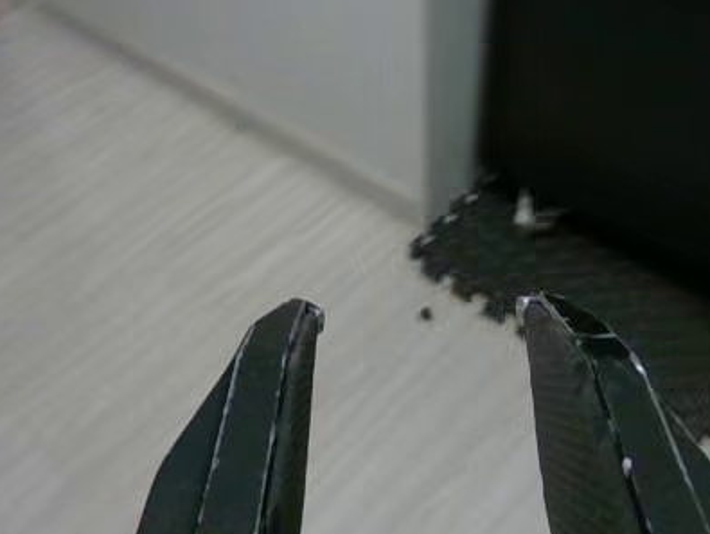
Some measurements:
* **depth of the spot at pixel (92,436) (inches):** 36.9
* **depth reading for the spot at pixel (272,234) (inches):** 44.3
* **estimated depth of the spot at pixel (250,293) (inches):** 41.4
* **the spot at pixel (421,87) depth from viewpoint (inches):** 35.5
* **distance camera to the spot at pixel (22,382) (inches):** 39.2
